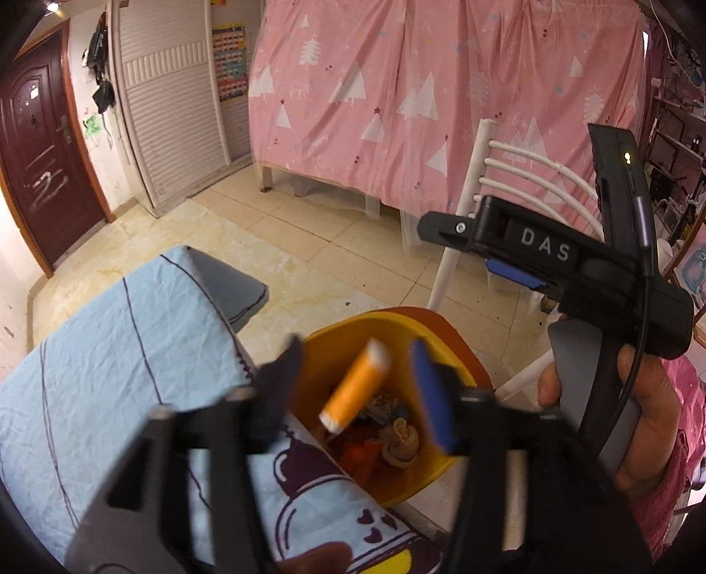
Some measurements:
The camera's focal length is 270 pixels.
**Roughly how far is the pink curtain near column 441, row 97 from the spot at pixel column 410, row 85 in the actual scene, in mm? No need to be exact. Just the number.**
159

